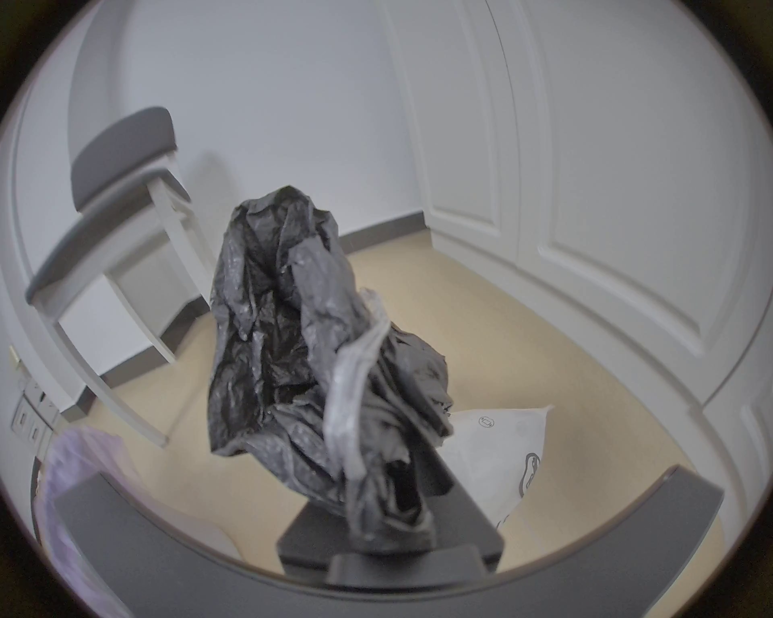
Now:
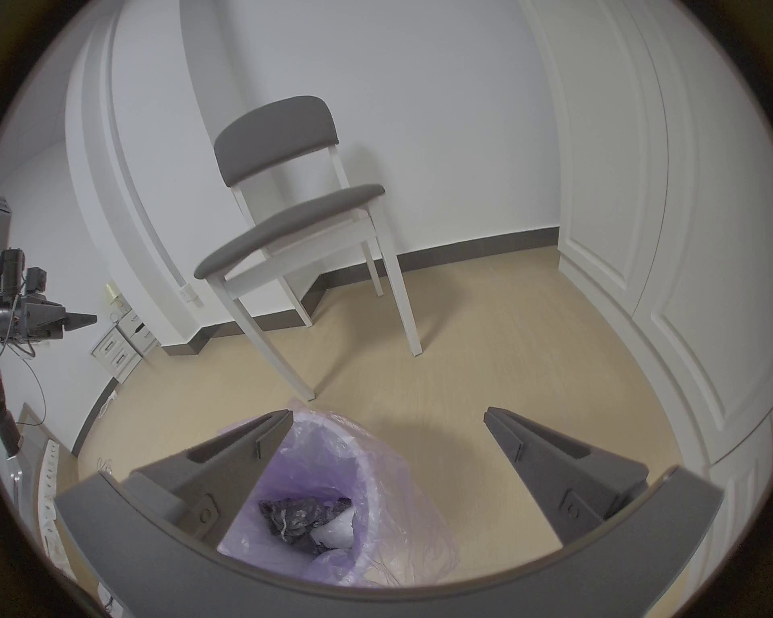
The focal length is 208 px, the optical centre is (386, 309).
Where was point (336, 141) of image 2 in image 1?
[174, 148]
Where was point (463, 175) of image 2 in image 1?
[316, 169]
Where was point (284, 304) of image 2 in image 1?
[139, 342]
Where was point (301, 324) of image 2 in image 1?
[163, 362]
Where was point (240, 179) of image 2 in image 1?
[88, 203]
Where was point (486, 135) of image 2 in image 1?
[337, 124]
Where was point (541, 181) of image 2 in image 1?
[403, 164]
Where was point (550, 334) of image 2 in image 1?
[421, 312]
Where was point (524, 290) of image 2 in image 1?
[393, 275]
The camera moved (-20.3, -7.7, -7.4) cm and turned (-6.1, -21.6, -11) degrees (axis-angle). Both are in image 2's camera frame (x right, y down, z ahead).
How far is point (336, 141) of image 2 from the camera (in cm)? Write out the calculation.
In image 1: (174, 148)
Lens distortion: too large to triangulate
Depth by eye ≈ 53.7 cm
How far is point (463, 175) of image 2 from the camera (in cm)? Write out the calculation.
In image 1: (316, 169)
Lens distortion: too large to triangulate
Depth by eye ≈ 70.1 cm
